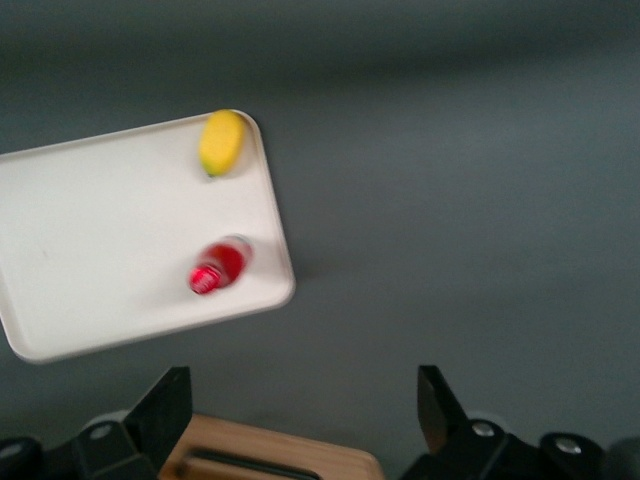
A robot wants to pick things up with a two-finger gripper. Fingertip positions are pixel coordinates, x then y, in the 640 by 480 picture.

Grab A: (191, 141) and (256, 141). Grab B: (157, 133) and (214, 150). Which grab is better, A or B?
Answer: A

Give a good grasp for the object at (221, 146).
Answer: [[197, 138], [249, 153]]

